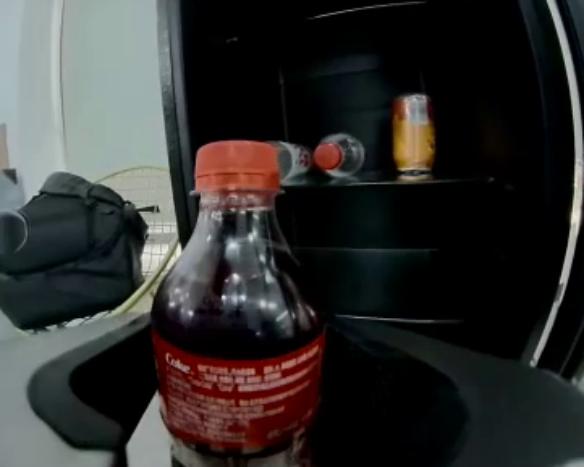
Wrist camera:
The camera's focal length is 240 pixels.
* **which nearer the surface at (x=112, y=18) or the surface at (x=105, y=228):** surface at (x=105, y=228)
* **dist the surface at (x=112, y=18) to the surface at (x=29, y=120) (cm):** 56
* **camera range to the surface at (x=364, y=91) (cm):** 43
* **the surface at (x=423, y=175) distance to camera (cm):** 34
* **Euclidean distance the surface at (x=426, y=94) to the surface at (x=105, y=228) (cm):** 69
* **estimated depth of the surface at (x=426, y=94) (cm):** 40
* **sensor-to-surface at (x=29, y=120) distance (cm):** 56
